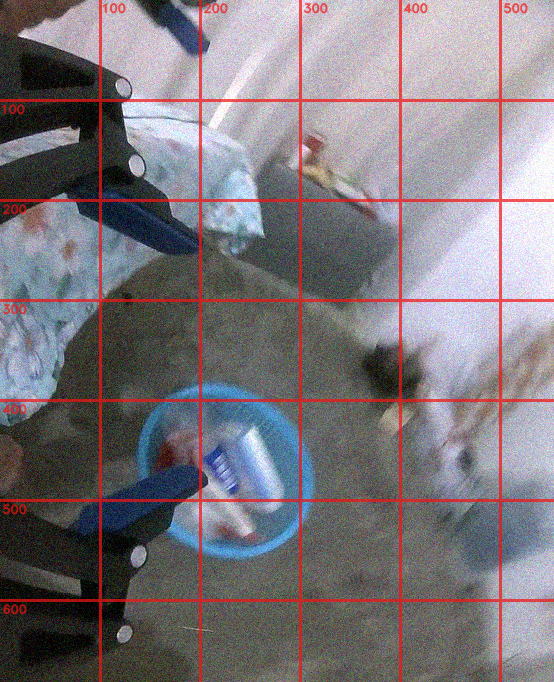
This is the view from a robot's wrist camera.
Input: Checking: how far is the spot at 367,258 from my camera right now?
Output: 115.5cm
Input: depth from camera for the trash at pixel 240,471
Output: 39.3cm
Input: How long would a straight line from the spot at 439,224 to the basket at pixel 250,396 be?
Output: 112.1cm
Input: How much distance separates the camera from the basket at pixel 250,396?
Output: 47.5cm
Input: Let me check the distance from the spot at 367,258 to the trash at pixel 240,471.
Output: 100.2cm
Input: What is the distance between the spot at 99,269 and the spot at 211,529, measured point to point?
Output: 36.7cm
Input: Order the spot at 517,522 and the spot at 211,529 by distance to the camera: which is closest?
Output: the spot at 211,529
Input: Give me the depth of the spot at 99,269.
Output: 32.7cm
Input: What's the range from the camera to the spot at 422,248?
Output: 115.5cm
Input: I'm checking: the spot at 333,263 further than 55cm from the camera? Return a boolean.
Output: true
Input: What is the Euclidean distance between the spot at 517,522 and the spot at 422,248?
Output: 109.7cm
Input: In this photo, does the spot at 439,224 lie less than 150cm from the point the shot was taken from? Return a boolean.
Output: true
